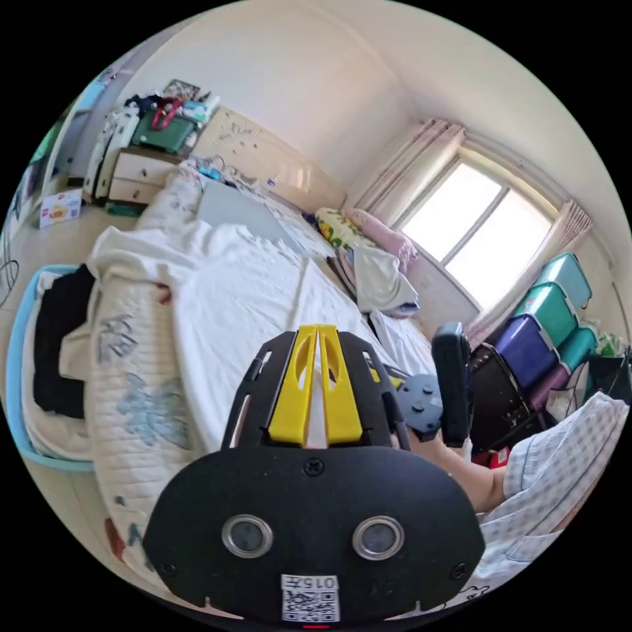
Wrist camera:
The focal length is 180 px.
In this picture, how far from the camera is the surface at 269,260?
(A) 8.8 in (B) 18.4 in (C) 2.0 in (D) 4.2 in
B
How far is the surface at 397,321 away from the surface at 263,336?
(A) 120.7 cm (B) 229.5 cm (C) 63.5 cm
C
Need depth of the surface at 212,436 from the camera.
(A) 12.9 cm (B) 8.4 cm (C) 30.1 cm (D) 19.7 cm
A
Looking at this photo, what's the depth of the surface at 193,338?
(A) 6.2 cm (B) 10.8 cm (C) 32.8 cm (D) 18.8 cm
D
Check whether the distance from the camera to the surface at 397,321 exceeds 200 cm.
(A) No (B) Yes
A
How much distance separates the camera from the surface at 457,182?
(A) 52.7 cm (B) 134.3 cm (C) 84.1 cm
B
